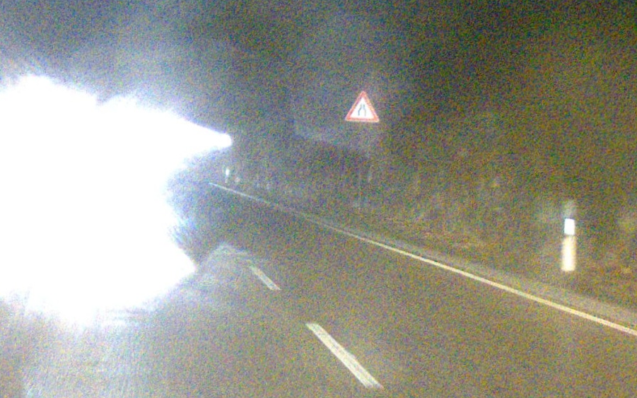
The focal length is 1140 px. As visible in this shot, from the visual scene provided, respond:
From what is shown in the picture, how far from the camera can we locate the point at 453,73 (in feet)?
115

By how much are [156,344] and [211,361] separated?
0.80 metres

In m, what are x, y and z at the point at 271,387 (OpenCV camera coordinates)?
(-0.32, 1.22, 7.85)

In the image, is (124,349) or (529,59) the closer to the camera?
(124,349)

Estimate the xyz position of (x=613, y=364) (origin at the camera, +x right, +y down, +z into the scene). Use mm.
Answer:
(2274, 1217, 9207)

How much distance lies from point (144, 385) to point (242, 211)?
195 ft

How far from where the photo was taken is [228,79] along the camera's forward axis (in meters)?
66.8

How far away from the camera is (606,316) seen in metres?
12.1

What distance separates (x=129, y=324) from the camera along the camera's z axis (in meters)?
10.6

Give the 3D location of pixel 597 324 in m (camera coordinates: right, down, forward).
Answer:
(2.64, 1.14, 11.26)

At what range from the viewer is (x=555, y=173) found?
17.4 metres

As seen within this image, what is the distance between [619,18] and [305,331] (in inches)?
610

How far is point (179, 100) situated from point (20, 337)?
57.4 meters

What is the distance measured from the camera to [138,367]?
8.48m

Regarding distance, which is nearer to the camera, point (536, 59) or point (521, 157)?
point (521, 157)

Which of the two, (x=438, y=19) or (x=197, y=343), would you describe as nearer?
(x=197, y=343)

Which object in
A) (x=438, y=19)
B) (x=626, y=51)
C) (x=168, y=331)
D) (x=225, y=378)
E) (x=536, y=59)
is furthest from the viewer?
(x=438, y=19)

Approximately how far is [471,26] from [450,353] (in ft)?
79.3

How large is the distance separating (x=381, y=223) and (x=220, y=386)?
17.4m

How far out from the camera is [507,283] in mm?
15034

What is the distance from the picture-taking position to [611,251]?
14.8 metres

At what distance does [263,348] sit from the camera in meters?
9.60

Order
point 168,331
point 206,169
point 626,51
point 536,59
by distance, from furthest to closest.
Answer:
point 206,169 > point 536,59 > point 626,51 > point 168,331
